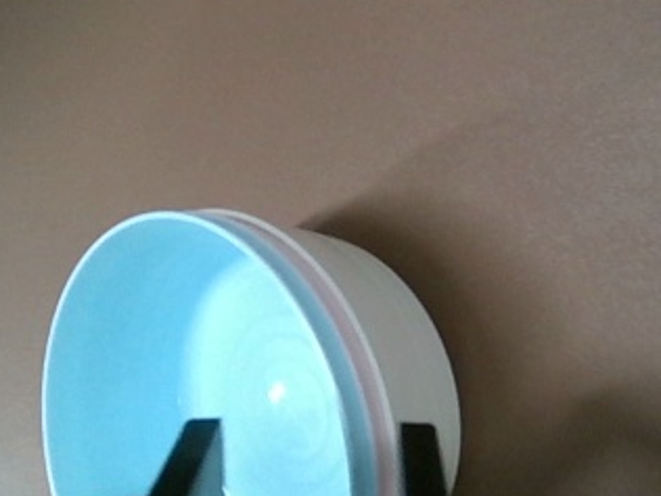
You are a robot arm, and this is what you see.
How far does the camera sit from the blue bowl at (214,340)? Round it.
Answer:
Looks like 25 centimeters.
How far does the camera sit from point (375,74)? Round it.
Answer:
Looks like 24 centimeters.
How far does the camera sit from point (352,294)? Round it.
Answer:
Looks like 19 centimeters.
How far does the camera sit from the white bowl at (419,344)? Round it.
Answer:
Looks like 21 centimeters.
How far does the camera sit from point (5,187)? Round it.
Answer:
Looks like 40 centimeters.
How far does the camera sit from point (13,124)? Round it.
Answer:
Looks like 39 centimeters.
